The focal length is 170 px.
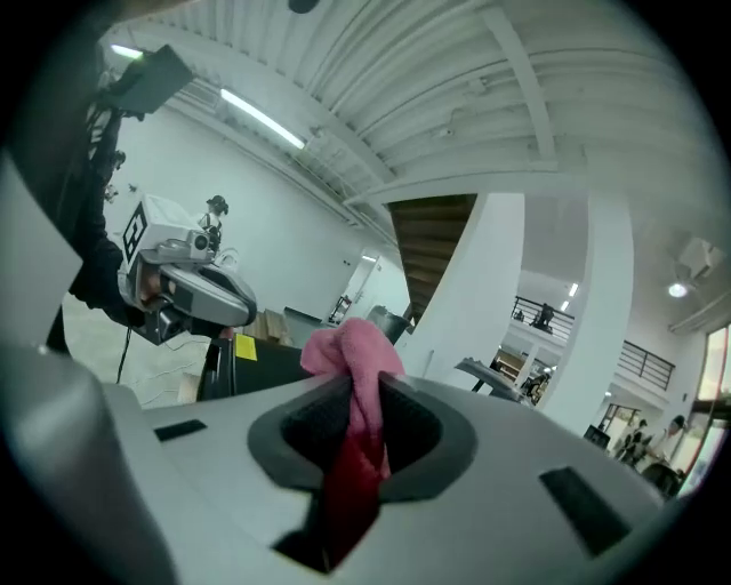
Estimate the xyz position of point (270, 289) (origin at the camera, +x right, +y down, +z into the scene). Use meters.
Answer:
(-1.818, 0.004, 3.144)

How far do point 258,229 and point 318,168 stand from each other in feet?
4.927

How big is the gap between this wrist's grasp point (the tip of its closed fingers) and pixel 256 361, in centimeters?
29.7

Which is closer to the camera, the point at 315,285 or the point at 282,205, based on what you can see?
the point at 282,205

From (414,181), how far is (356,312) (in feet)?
10.157

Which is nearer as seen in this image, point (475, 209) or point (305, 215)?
point (475, 209)

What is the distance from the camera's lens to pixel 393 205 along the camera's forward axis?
2.393 metres

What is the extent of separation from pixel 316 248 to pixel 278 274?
940 millimetres

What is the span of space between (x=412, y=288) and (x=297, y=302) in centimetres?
237.9

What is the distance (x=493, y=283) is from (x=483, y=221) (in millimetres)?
935

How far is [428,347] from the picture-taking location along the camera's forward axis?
1272 millimetres

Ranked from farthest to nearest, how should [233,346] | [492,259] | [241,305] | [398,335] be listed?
1. [398,335]
2. [492,259]
3. [233,346]
4. [241,305]

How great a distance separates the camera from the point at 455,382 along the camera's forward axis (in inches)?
44.68

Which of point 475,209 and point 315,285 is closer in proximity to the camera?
point 475,209

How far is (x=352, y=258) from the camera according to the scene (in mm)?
3936

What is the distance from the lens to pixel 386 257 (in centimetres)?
415.5

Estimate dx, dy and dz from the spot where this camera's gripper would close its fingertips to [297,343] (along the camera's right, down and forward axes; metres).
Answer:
(-1.063, 0.830, 2.549)

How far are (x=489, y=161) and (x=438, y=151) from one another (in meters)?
0.543

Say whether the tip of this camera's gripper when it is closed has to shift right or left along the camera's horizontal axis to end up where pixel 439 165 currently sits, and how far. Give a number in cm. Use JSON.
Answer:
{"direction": "right", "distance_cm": 75.8}

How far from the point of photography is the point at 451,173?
4.067ft

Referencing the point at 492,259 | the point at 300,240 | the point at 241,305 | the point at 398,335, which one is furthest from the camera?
the point at 300,240

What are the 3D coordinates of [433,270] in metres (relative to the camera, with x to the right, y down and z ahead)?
(1.100, -0.301, 2.572)

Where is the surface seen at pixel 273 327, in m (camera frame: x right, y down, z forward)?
(-1.530, 0.649, 2.727)

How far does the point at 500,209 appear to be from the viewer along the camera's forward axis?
1.398 m

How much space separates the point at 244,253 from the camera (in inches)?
106.10

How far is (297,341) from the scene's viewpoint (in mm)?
2742

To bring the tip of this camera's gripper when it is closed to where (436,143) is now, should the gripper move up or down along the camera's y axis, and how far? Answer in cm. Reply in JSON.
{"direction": "up", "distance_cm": 140.1}
